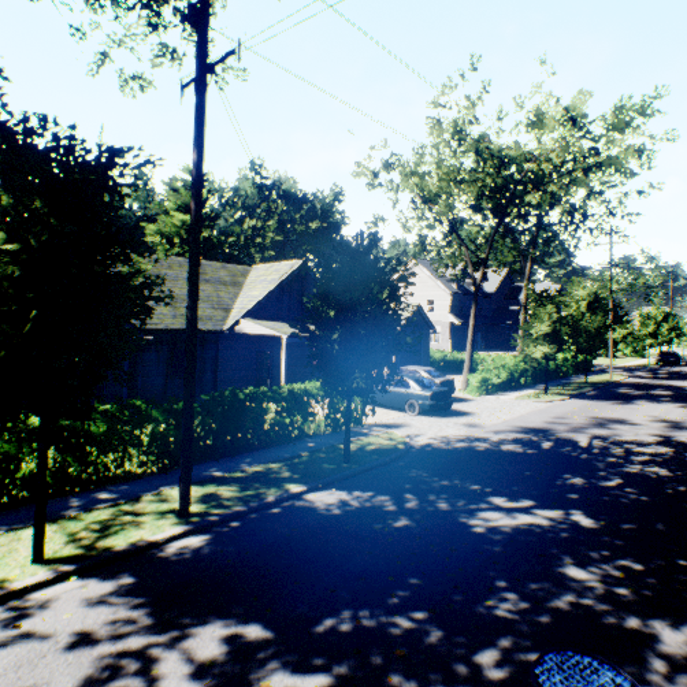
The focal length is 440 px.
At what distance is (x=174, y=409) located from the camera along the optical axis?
11594 mm

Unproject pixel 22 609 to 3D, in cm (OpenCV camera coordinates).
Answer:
(-431, 355, 643)

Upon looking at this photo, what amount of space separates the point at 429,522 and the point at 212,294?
2007 centimetres

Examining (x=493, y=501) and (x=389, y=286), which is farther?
(x=389, y=286)

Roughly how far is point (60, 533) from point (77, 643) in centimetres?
312

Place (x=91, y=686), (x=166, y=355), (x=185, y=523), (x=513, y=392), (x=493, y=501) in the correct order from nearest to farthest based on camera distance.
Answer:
(x=91, y=686), (x=185, y=523), (x=493, y=501), (x=166, y=355), (x=513, y=392)

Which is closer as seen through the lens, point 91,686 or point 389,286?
point 91,686

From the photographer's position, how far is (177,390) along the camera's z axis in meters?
22.4

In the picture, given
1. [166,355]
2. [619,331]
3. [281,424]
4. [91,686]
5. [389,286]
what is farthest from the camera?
[619,331]

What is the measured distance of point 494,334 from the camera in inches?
2244

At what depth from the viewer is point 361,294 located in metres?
12.0

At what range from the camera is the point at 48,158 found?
6305 millimetres

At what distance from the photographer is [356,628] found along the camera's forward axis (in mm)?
6014

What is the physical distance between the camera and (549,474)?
11951 mm

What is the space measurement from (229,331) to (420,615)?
1932 centimetres

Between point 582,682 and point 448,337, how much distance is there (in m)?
46.7

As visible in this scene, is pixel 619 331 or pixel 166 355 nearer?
pixel 166 355

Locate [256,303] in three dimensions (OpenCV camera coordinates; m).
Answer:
(-4.84, -2.36, 24.75)

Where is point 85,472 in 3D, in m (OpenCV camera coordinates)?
(-6.08, 3.00, 10.95)

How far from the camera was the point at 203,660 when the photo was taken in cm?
550

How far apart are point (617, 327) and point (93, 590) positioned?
3836 centimetres

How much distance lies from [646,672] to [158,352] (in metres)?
20.7

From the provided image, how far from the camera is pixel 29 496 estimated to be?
956 centimetres
